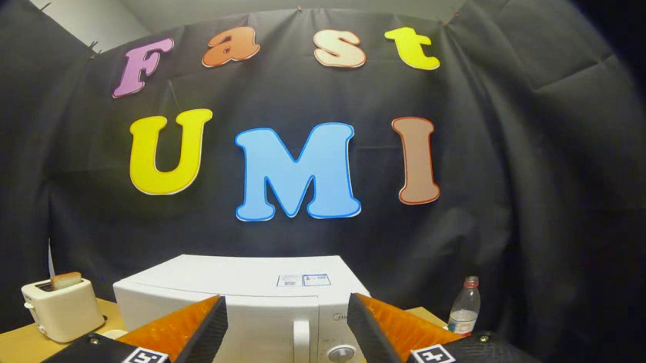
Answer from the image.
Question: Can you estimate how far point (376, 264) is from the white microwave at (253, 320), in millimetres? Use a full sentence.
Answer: The distance from the white microwave at (253, 320) to point (376, 264) is 461 mm.

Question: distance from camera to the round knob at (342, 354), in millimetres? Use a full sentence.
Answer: From the viewpoint of this photo, the round knob at (342, 354) is 258 mm away.

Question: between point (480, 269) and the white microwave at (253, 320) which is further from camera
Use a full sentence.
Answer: In terms of distance to the camera, between point (480, 269) and the white microwave at (253, 320) the larger belongs to point (480, 269).

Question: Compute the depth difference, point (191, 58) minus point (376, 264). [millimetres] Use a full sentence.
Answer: The range offset of point (191, 58) beyond point (376, 264) is 105 mm.

